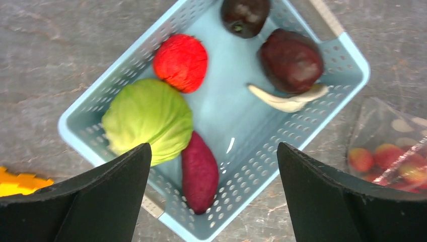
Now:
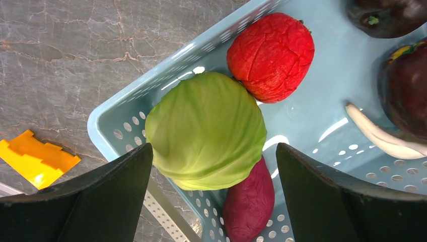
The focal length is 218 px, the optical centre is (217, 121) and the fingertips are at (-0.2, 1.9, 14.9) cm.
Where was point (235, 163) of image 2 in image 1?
[170, 130]
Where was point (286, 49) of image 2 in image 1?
[184, 52]
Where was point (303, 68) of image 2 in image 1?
[201, 63]
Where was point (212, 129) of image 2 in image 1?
[147, 109]
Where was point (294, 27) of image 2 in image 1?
[187, 39]
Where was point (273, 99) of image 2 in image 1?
[189, 86]
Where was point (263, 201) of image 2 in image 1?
[207, 167]
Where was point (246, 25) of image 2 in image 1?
[159, 45]
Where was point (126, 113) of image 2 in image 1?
[88, 122]
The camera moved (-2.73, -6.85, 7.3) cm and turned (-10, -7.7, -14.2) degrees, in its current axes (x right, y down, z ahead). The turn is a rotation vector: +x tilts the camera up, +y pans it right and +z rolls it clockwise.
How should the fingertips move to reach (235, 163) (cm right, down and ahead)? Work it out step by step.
Same point in image 1: (170, 130)
Lens distortion: small
Without the rotation = (170, 130) rotated by (10, 7.7, 14.2) degrees = (203, 84)
Disparity in y = 84 - 163 = -79 px
Pixels from centre = 84 - 121 = -37 px
Depth = (focal length * move down - pixels from centre * move ahead) / disparity = (218 * (-6.85) - (-37) * 7.3) / (-79) = (-1493.3 - (-270.1)) / (-79) = -1223.2 / (-79) = 15.5 cm
Right of the camera = (x - centre x) * depth / focal length = (235 - 217) * 15.5 / 218 = 1.3 cm
Down from the camera = (y - centre y) * depth / focal length = (163 - 121) * 15.5 / 218 = 3.0 cm
Offset = (right, down, depth) - fingertips = (1.3, 3.0, 15.5) - (-0.2, 1.9, 14.9) = (1.5, 1.1, 0.6) cm
Would the fingertips close on that exact spot? maybe
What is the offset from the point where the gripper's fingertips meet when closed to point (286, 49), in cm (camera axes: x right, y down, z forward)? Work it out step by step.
Same point in image 1: (184, 52)
Lens distortion: small
Without the rotation = (184, 52) rotated by (10, 7.7, 14.2) degrees = (236, 5)
Disparity in x = 236 - 286 = -50 px
Pixels from centre = 236 - 217 = 19 px
Depth = (focal length * move right - pixels from centre * move ahead) / disparity = (218 * (-2.73) - 19 * 7.3) / (-50) = (-595.14 - 138.7) / (-50) = -733.84 / (-50) = 14.7 cm
Right of the camera = (x - centre x) * depth / focal length = (286 - 217) * 14.7 / 218 = 4.7 cm
Down from the camera = (y - centre y) * depth / focal length = (49 - 121) * 14.7 / 218 = -4.9 cm
Offset = (right, down, depth) - fingertips = (4.7, -4.9, 14.7) - (-0.2, 1.9, 14.9) = (4.9, -6.8, -0.2) cm
Would the fingertips close on that exact spot? no
